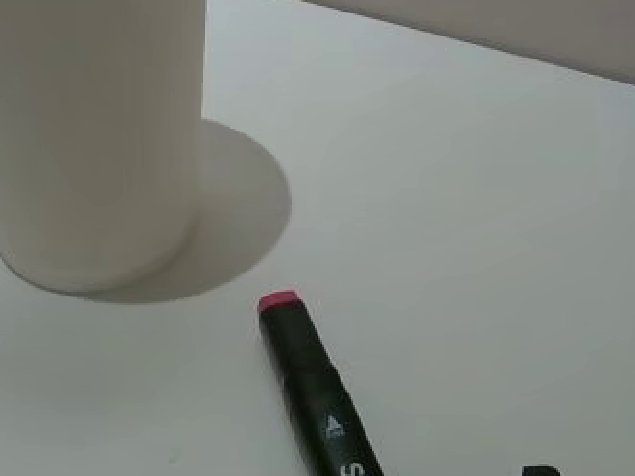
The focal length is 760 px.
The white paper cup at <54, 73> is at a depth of 6.6 inches.
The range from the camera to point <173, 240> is 9.3 inches.
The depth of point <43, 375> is 8.4 inches.
